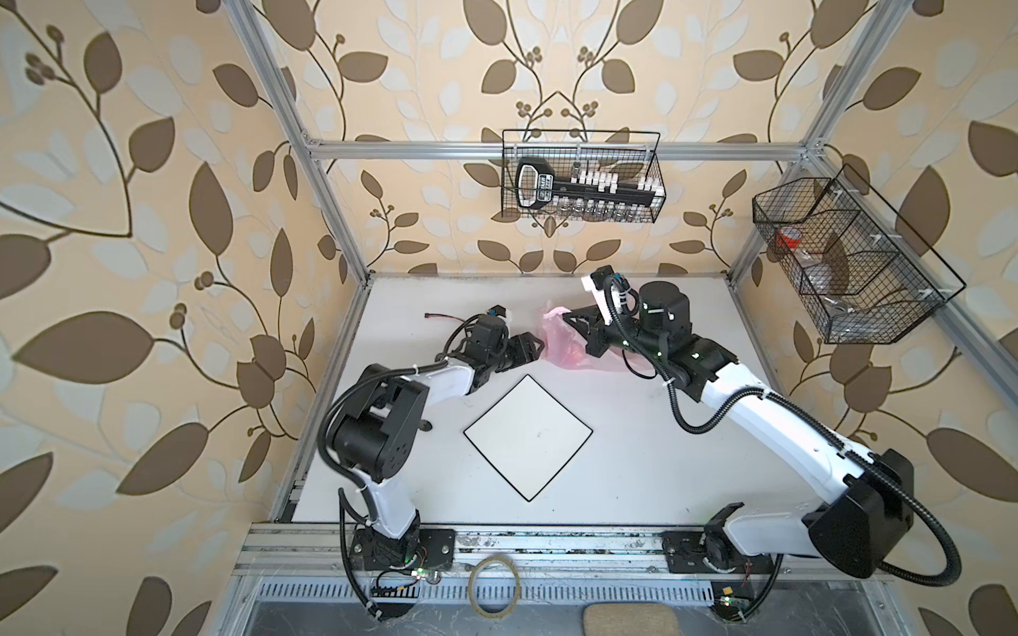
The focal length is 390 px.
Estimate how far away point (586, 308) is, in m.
0.696
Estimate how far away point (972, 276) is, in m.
0.600
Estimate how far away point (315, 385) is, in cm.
102.4
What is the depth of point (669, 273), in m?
1.256
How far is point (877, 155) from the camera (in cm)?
77.5
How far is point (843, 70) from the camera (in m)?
0.811
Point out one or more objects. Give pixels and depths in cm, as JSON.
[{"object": "black wire back basket", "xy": [553, 176], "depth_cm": 84.0}, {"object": "black wire side basket", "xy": [863, 275], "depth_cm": 74.3}]
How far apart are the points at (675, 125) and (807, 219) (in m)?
0.377
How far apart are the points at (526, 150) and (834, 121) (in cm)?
68.1
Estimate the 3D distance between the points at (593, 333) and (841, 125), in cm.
77.6
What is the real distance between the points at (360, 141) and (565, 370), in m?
0.755
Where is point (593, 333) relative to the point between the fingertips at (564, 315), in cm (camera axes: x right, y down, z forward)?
3.8, 3.0, -9.6
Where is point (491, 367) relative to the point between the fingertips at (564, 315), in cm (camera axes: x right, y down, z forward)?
-13.9, 10.1, 2.4
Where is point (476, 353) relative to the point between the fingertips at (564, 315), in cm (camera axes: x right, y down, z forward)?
-16.8, 7.6, 3.3
